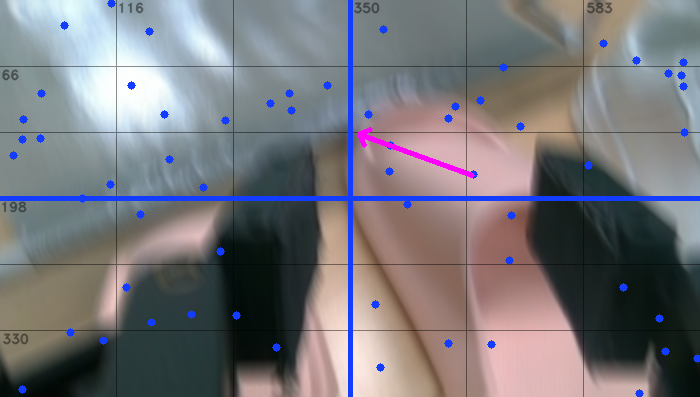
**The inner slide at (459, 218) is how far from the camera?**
20.3 centimeters

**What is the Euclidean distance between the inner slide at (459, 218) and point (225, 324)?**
14.9 centimeters

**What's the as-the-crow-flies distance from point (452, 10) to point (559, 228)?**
40.2 centimeters

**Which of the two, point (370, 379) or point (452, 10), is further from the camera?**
point (452, 10)

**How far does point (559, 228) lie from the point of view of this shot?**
9.8 centimeters

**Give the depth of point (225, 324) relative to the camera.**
6.7 centimeters

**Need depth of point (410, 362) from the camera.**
23.6 centimeters

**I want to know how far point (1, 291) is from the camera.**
23.7 centimeters

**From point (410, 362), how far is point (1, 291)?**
18.5 centimeters

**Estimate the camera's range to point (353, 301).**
25.4 centimeters

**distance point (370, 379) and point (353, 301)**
3.9 centimeters

